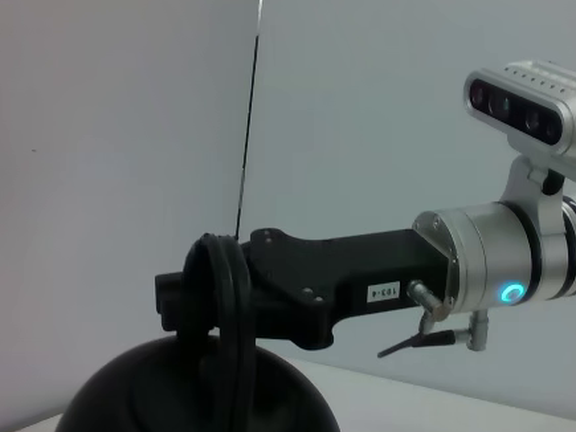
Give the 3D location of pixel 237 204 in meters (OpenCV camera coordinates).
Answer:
(-0.057, -0.013, 0.914)

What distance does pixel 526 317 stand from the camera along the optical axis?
80.1cm

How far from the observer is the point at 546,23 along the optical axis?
2.551 feet

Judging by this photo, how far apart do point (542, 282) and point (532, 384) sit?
1.256 ft

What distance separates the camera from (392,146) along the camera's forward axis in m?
0.85

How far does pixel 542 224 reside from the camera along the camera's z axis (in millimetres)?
448

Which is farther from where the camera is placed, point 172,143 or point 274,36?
point 274,36

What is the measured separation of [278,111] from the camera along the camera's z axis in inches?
35.28

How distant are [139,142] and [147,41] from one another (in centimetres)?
8.8

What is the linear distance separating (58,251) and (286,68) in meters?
0.36

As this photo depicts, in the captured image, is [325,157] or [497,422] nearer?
[497,422]

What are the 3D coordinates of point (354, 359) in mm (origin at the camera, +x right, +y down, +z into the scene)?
(72, 157, 879)

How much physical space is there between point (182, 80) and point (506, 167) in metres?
0.33

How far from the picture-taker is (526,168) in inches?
17.71

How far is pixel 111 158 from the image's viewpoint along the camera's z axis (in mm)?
689

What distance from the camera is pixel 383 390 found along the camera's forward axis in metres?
0.81

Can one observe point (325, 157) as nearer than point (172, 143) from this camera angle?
No
